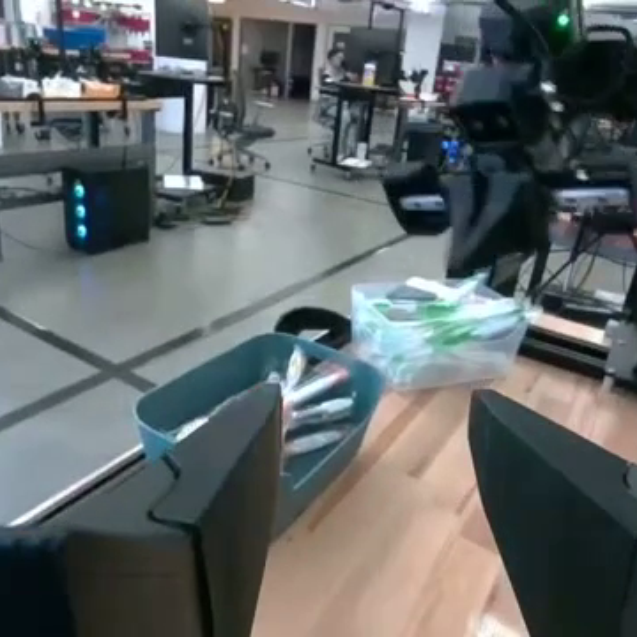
> How far the fingers are from the blue bin at (183, 400)?
Around 40.4 cm, I'd say.
